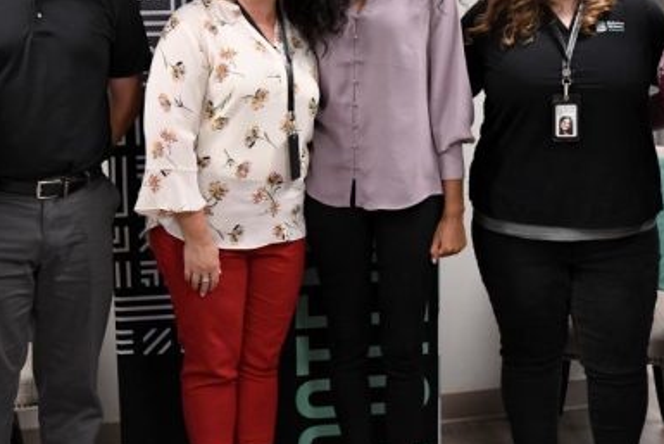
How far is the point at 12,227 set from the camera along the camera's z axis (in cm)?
242

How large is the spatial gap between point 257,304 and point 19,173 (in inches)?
24.8

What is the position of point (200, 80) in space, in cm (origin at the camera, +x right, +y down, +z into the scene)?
(-29, -31, 249)

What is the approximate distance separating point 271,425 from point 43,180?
84 centimetres

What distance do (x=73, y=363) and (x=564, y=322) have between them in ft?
3.80

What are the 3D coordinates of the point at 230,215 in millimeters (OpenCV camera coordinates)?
(-228, -16, 2569)

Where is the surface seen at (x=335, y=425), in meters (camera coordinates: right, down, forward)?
(0.01, 0.53, 3.01)

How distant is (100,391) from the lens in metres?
3.48

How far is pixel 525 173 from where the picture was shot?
8.65 feet

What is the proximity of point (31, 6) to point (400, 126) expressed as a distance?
2.77 ft

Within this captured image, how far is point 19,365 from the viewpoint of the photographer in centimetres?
255

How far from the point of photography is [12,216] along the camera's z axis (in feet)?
7.93

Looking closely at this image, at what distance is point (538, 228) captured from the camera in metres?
2.65

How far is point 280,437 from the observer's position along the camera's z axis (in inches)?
118

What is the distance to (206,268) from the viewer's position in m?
2.55

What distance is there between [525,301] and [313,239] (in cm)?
52

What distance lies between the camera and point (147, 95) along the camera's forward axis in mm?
2505

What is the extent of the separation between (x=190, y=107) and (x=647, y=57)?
3.45ft
